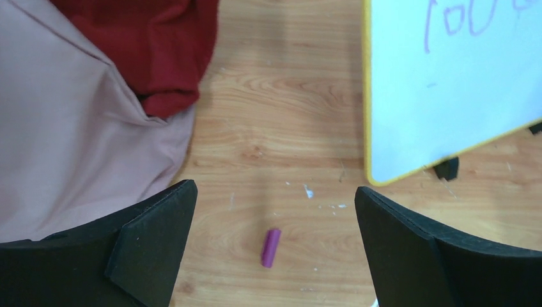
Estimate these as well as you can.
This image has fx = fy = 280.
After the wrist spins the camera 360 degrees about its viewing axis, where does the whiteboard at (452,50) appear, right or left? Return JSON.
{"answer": "right"}

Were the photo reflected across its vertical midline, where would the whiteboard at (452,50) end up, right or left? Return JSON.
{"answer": "left"}

